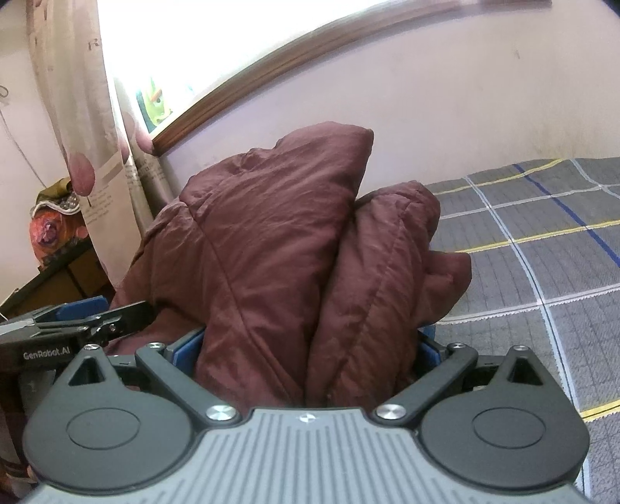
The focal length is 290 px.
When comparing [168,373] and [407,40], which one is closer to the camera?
[168,373]

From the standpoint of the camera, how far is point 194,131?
1.970 ft

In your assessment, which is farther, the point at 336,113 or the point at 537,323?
the point at 336,113

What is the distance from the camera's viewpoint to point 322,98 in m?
0.47

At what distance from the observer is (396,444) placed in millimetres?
46

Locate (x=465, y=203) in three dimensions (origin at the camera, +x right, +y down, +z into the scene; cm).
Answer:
(20.1, -9.1, 34.4)

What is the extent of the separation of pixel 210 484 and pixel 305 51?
23.62 inches

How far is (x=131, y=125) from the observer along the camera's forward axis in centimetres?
66.0

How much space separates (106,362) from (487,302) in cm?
22.6

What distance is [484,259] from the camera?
0.23m

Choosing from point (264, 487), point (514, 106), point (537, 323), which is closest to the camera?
point (264, 487)

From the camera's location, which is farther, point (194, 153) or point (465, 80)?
point (194, 153)

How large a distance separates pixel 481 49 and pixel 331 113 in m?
0.31

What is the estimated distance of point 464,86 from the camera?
0.38 meters

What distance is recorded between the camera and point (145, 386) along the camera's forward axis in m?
0.07

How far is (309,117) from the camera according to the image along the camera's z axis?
50.1 centimetres

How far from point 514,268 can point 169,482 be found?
0.26m

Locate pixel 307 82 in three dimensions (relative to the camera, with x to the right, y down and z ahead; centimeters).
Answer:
(-1.4, -35.6, 46.6)

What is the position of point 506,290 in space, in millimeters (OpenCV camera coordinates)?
(148, 15, 188)

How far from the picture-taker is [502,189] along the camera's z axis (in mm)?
331

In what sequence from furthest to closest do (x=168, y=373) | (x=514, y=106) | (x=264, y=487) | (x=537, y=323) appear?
1. (x=514, y=106)
2. (x=537, y=323)
3. (x=168, y=373)
4. (x=264, y=487)

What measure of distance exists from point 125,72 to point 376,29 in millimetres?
802

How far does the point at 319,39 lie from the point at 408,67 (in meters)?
0.17
